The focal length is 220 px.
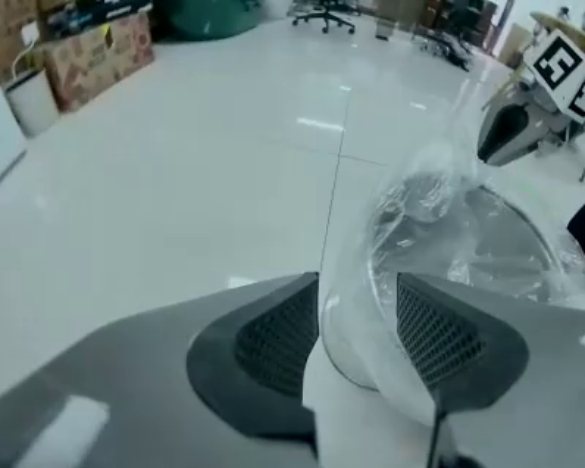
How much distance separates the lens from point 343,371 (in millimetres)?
390

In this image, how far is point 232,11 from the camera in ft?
3.860

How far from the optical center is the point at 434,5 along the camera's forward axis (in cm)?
185.5

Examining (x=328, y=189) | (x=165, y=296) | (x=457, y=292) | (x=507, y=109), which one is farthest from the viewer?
(x=328, y=189)

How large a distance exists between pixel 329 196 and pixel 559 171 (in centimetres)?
146.2

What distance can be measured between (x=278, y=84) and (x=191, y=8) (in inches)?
40.95

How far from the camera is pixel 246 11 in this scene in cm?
129.1

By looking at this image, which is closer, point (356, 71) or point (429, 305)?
point (429, 305)

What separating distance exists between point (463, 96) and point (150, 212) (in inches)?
74.12

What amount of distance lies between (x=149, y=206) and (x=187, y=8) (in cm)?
153.2

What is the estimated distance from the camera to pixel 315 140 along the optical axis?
70.5cm

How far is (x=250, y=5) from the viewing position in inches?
50.68

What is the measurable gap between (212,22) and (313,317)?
1.970 meters

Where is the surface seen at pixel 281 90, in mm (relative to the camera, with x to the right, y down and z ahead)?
(-80, -635, 882)

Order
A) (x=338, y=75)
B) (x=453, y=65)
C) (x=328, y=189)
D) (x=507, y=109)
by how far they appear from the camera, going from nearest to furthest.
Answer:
(x=507, y=109) < (x=328, y=189) < (x=338, y=75) < (x=453, y=65)

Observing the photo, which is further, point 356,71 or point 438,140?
point 356,71

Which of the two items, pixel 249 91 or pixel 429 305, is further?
pixel 249 91

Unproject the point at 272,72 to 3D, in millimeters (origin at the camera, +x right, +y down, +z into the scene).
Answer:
(-150, -827, 991)

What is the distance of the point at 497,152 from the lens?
0.664 ft

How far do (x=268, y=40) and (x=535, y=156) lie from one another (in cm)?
209.0

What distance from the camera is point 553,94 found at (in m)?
0.099

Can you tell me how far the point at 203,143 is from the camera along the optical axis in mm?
679

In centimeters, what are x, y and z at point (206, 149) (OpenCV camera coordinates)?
(-27.8, -24.7, 66.6)
